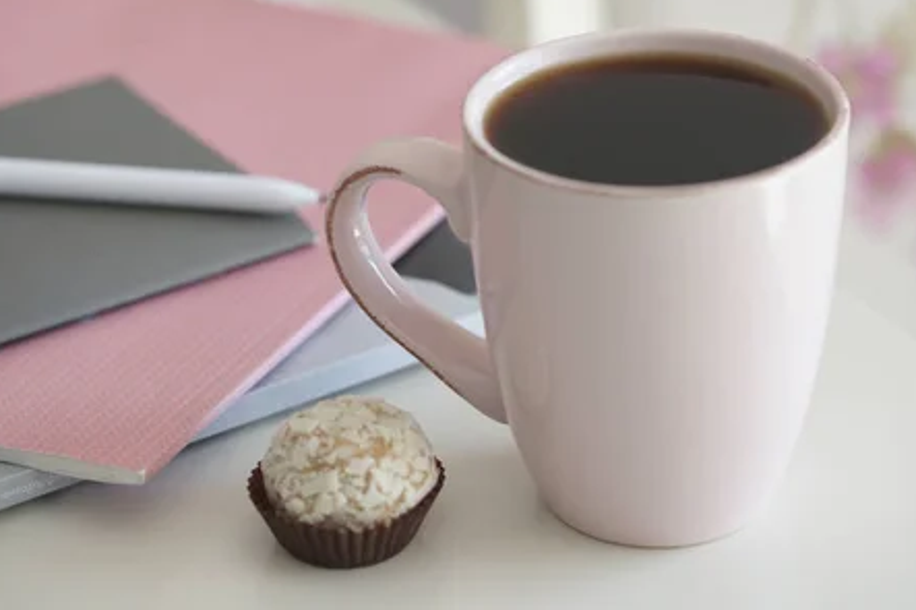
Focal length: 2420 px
Q1. Give me the range from the camera to the brown paper candy cup located at (338, 538). Answer in a sentence.
A1. In camera coordinates, the brown paper candy cup located at (338, 538) has a depth of 55.4 cm.

Q2. Calculate the distance from the brown paper candy cup located at (338, 538) to the pink mug located at (625, 305). Answer in a sentence.
A2. The straight-line distance between the brown paper candy cup located at (338, 538) and the pink mug located at (625, 305) is 9.1 cm.

Q3. What's the straight distance from the mug handle located at (387, 282) over to the dark coffee in mug located at (654, 120)? Answer in a sentence.
A3. Measured point to point, the mug handle located at (387, 282) and the dark coffee in mug located at (654, 120) are 7.6 cm apart.

Q4. Tell me if the pink mug located at (625, 305) is nearer to the camera than 20 cm. Reply YES or NO.
A4. NO

Q5. Give the depth of the dark coffee in mug located at (654, 120) relative to the camera. Answer in a sentence.
A5. In camera coordinates, the dark coffee in mug located at (654, 120) has a depth of 55.3 cm.

